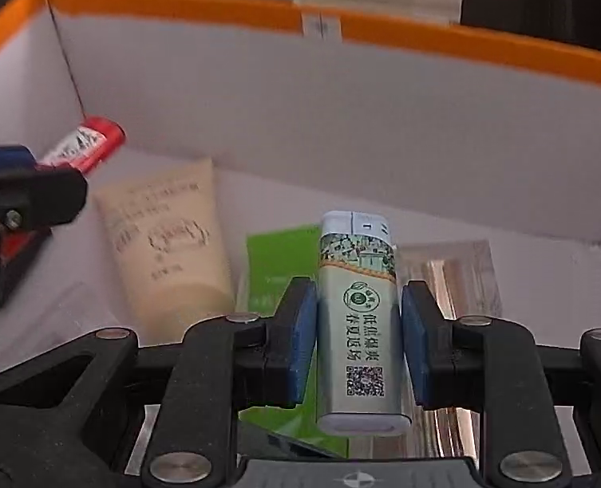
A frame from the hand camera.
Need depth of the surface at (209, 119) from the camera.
around 27.2 centimetres
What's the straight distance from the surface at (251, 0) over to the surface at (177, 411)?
around 18.1 centimetres
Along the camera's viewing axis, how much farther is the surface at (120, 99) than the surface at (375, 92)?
around 5.8 centimetres
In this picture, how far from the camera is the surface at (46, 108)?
around 27.9 centimetres
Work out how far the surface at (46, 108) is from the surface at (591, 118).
around 25.2 centimetres
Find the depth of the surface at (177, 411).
around 7.3 centimetres
